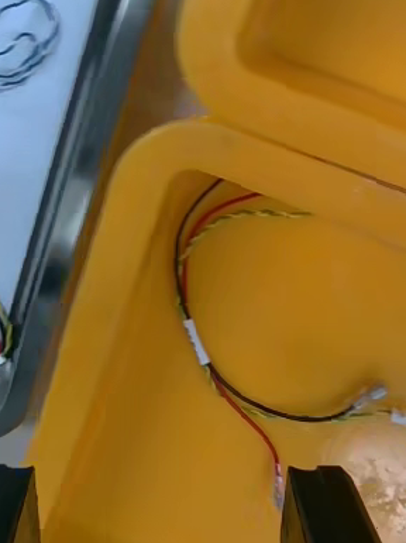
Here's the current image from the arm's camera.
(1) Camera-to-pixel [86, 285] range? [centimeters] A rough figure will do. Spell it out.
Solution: Eighteen centimetres.
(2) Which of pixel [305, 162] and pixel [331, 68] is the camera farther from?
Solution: Pixel [331, 68].
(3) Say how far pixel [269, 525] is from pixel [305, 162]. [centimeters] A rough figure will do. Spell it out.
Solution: Twenty-one centimetres.
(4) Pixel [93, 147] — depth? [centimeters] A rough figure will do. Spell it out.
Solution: Twenty centimetres.
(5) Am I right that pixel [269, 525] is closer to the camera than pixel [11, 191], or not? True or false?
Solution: False.
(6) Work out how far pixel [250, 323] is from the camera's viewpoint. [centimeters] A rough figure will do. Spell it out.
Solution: Twenty-five centimetres.
